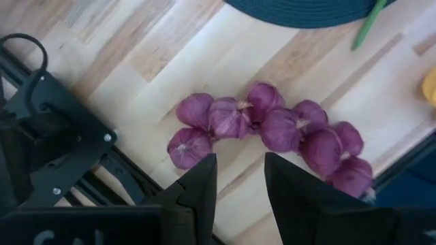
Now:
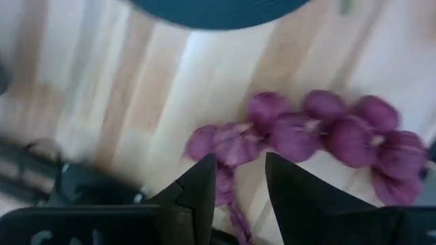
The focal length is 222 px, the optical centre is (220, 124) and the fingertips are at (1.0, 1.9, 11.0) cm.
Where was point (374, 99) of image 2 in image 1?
[350, 126]
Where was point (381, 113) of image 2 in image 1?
[352, 139]
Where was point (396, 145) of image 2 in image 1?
[354, 167]
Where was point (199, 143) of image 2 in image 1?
[195, 104]
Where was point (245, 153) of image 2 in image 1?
[236, 127]
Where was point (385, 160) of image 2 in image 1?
[340, 176]
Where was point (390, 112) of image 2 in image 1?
[359, 140]
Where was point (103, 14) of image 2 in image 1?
out of view
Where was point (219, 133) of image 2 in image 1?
[219, 101]
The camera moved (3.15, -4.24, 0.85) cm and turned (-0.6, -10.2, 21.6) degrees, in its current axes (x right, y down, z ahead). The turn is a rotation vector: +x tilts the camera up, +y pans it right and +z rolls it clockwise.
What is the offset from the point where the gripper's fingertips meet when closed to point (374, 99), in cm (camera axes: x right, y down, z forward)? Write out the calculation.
In image 1: (350, 126)
Lens distortion: small
Without the rotation = (350, 126) rotated by (0.6, 10.2, -21.6) degrees = (399, 61)
Parallax in y = 61 − 99 = -38 px
Pixels from centre = 61 − 124 = -63 px
Depth = (focal length × move down − pixels from centre × move ahead) ÷ parallax = (222 × (-4.24) − (-63) × 0.85) ÷ (-38) = (-941.28 − (-53.55)) ÷ (-38) = -887.73 ÷ (-38) = 23.4 cm
Right of the camera ≈ 16.5 cm
Down from the camera ≈ -2.8 cm
Offset = (right, down, depth) − fingertips = (16.5, -2.8, 23.4) − (1.0, 1.9, 11.0) = (15.5, -4.7, 12.4) cm
Between the fingers? no
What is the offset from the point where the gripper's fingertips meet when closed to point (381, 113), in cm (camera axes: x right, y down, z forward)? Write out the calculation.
In image 1: (352, 139)
Lens distortion: small
Without the rotation = (352, 139) rotated by (0.6, 10.2, -21.6) degrees = (407, 74)
Parallax in y = 74 − 113 = -39 px
Pixels from centre = 74 − 124 = -50 px
Depth = (focal length × move down − pixels from centre × move ahead) ÷ parallax = (222 × (-4.24) − (-50) × 0.85) ÷ (-39) = (-941.28 − (-42.5)) ÷ (-39) = -898.78 ÷ (-39) = 23.0 cm
Right of the camera ≈ 17.0 cm
Down from the camera ≈ -1.2 cm
Offset = (right, down, depth) − fingertips = (17.0, -1.2, 23.0) − (1.0, 1.9, 11.0) = (16.0, -3.1, 12.0) cm
Between the fingers? no
